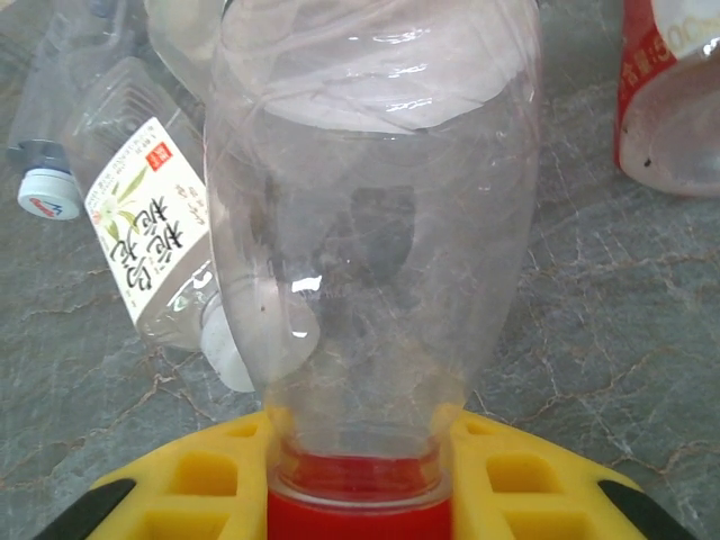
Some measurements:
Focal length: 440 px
Work out how far the spot at (356, 215) is from the camera's viewpoint. Answer in a sentence.
Answer:
The depth is 16.2 cm.
The red label at (648, 56) closer than 5.1 cm to the lens? Reply YES or NO.
Answer:
NO
In three-dimensional space, how far apart are the spot at (685, 185) and the red label at (648, 56)? Tell me briefly.
Answer:
Roughly 5.5 cm in a straight line.
I want to know how far the spot at (627, 110) is from the camera. Answer in a sentence.
Answer:
That's 10.8 cm.
Depth to the spot at (387, 150), please. Tell me briefly.
Answer:
Estimated at 17.0 cm.
Quick one: depth of the spot at (685, 185)? Answer in a sentence.
Answer:
It's 13.2 cm away.
Tell me the distance between the camera and the spot at (662, 432). Tell me briefly.
Answer:
Around 12.0 cm.
Compute the depth of the spot at (32, 169) in camera coordinates. Tell me briefly.
Answer:
Depth: 25.8 cm.
